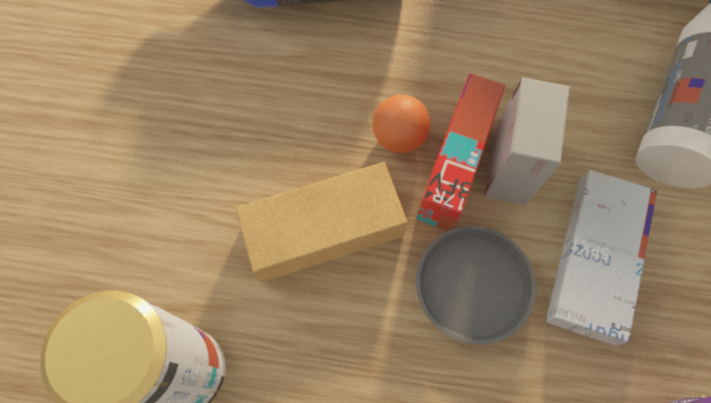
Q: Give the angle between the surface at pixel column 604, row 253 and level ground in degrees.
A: 0°
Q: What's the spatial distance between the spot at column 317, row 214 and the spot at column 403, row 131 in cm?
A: 8.0 cm
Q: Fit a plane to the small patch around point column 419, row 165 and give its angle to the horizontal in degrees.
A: 0°
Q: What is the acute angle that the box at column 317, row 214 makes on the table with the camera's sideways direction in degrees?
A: 18°
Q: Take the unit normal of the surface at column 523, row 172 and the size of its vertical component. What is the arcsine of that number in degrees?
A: 0°
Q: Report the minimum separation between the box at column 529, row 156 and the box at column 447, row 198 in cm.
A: 0.6 cm
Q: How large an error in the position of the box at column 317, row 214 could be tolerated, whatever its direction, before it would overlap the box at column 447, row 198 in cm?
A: 1.2 cm
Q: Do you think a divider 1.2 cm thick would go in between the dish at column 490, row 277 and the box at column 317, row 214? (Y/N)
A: Y
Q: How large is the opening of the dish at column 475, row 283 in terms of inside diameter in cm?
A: 7.2 cm
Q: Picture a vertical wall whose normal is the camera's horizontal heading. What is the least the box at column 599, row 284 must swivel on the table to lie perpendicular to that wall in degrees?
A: 19°
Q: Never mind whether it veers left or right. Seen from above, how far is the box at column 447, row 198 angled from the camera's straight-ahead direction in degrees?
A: 21°
